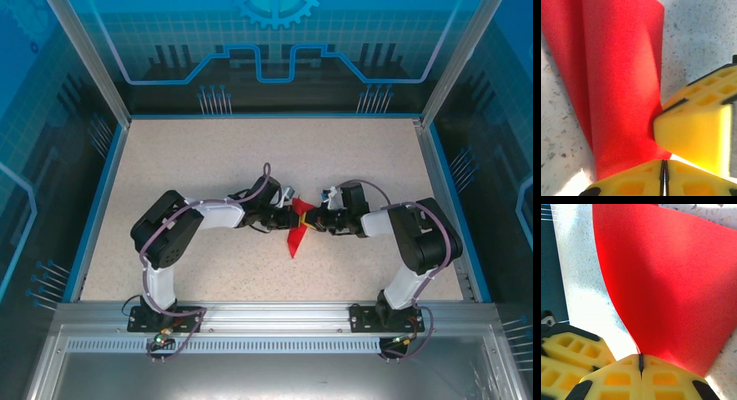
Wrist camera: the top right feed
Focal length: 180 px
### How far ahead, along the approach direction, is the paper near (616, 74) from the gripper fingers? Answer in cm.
1.4 cm

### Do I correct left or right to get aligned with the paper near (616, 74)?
left

